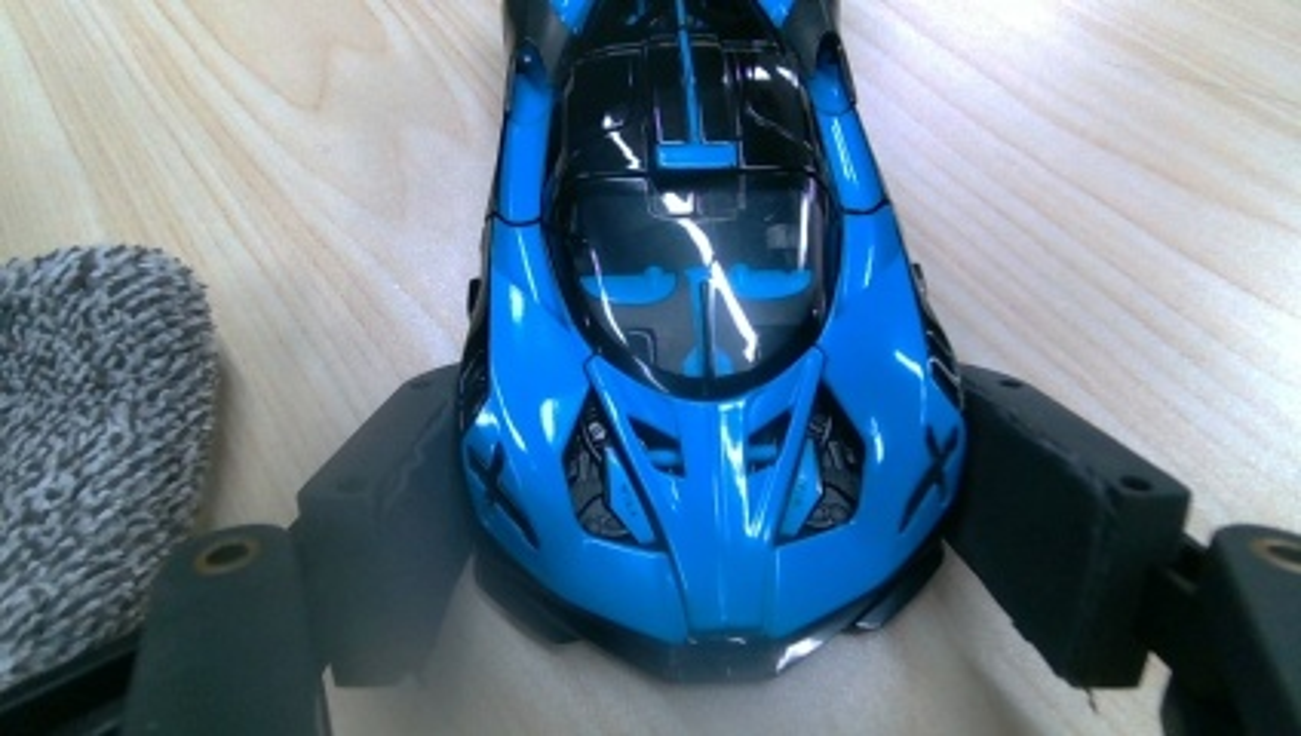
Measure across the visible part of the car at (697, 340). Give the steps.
True size ≈ 5.7 cm
Opposite edges: (467, 340), (943, 340)
Apparent size = 943 − 467 = 476 px
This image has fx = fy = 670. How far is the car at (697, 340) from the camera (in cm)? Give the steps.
Distance from the camera = focal length × true size ÷ apparent size = 670 × 5.7 ÷ 476 = 8.0 cm
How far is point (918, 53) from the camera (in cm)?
16.0
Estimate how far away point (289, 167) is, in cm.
14.2
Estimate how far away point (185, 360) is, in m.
0.093
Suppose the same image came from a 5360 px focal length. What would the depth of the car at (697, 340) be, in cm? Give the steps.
Distance from the camera = focal length × true size ÷ apparent size = 5360 × 5.7 ÷ 476 = 64.2 cm
